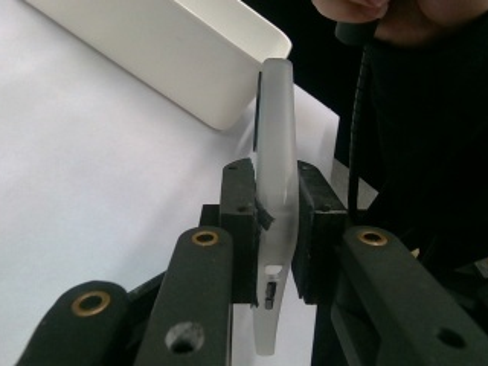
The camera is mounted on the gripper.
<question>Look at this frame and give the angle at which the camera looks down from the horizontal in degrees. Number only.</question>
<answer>41</answer>
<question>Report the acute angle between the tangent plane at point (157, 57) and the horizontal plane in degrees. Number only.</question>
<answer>87</answer>
